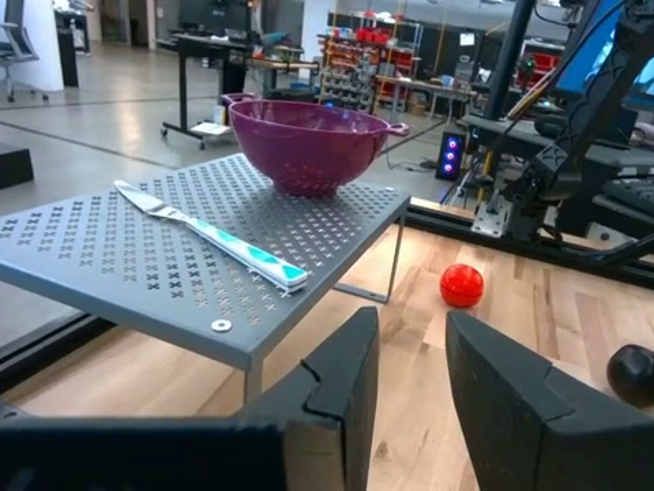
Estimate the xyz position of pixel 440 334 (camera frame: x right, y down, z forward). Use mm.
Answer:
(132, 104, 500)

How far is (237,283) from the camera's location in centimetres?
27.6

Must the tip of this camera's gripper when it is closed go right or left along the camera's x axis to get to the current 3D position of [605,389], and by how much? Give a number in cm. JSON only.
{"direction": "right", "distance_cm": 27.3}

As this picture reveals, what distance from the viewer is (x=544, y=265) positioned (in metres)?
0.700

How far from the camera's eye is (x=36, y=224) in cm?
32.0

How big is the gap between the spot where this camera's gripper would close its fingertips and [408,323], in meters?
0.421

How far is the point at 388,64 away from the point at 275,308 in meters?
3.863

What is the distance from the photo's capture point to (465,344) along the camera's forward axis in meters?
0.086

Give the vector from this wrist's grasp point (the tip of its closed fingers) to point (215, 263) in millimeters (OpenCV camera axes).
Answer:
(-93, -8, 187)

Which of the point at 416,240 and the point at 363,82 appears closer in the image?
the point at 416,240

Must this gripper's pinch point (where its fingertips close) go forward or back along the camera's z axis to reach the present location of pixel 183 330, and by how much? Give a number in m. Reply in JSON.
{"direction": "forward", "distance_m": 0.124}

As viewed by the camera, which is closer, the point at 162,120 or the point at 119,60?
the point at 162,120

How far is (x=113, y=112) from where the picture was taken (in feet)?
12.196

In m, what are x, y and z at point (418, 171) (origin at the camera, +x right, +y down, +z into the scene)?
(0.671, -0.539, 3.159)

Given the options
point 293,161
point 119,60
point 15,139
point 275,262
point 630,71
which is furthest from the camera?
point 119,60

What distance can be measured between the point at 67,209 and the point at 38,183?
2.524 meters

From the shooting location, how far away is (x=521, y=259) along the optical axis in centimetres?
70.9

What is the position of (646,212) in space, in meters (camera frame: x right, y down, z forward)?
(0.653, -0.069, 0.834)

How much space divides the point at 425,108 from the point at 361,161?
155.78 inches

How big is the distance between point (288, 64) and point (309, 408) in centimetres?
398.3

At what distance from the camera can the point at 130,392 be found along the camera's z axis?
0.386 metres

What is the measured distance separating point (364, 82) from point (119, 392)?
3.712m

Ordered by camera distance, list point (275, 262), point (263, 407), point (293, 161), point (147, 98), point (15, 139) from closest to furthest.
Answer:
1. point (263, 407)
2. point (275, 262)
3. point (293, 161)
4. point (15, 139)
5. point (147, 98)

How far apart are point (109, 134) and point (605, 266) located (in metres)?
3.329

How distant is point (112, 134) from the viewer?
3.251 m

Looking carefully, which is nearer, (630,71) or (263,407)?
(263,407)

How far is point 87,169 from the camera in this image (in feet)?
8.737
